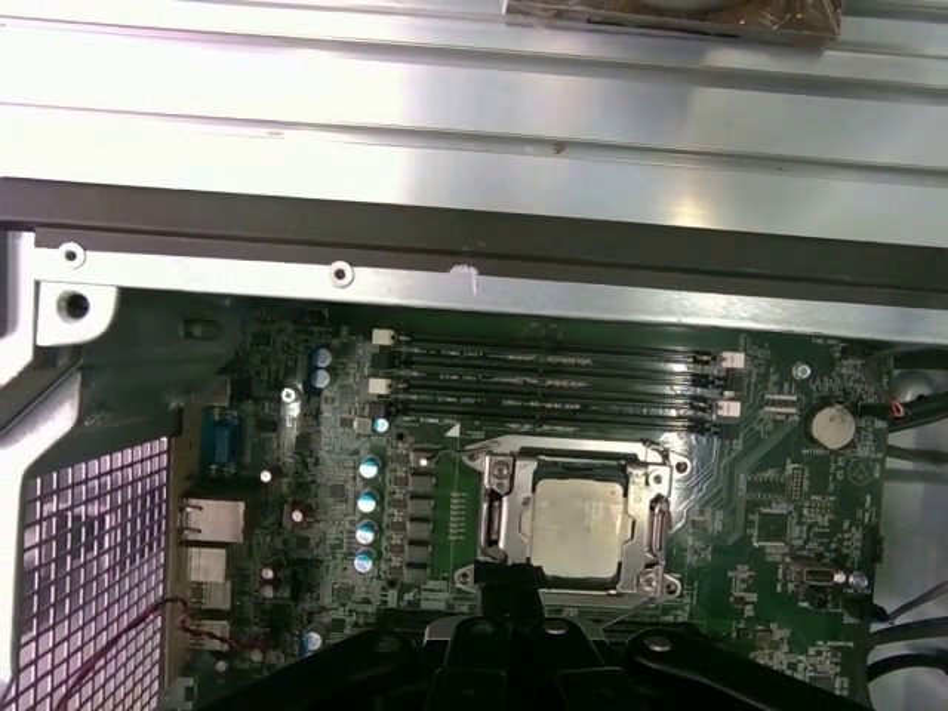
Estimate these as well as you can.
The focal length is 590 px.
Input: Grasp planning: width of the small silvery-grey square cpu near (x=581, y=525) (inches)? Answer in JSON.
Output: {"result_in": 1.6}
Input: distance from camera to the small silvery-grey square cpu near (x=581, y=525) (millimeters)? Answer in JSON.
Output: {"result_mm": 259}
